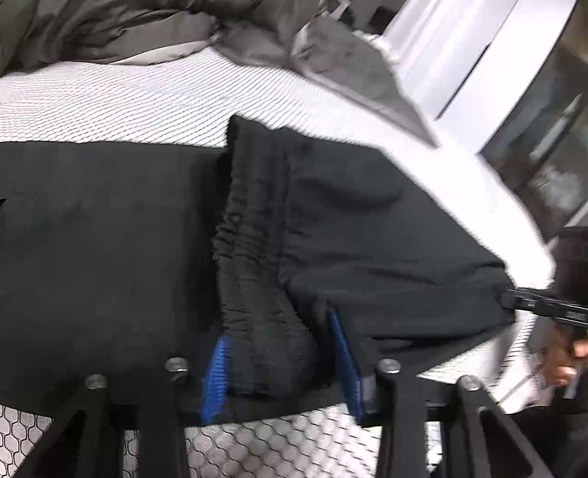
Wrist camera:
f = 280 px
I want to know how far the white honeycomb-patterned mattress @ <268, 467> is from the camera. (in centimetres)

12 centimetres

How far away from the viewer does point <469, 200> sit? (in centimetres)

62 centimetres

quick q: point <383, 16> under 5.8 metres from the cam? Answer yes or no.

Yes

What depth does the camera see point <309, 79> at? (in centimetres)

70 centimetres

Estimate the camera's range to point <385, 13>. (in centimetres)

255 centimetres

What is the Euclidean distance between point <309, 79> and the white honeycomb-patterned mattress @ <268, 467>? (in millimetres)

823 millimetres

